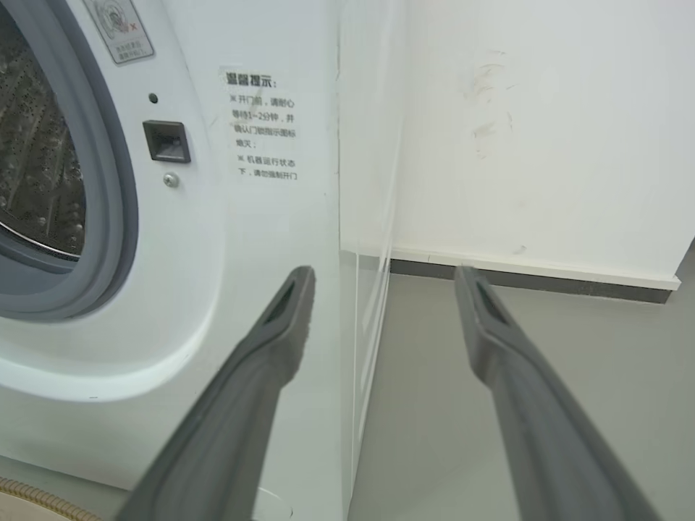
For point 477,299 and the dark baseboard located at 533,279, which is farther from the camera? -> The dark baseboard located at 533,279
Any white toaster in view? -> No
